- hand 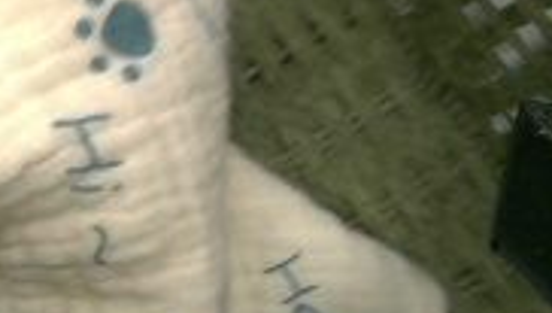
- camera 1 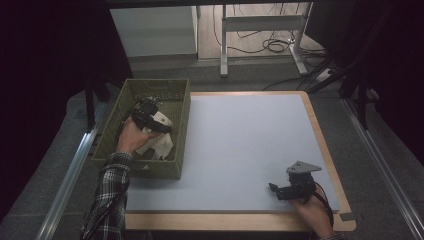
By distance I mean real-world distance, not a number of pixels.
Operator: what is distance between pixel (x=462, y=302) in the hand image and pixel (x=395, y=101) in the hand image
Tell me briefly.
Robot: Looks like 5.4 centimeters.
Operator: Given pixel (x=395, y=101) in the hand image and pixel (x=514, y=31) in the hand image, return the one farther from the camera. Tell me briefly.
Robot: Pixel (x=395, y=101) in the hand image lies farther out.
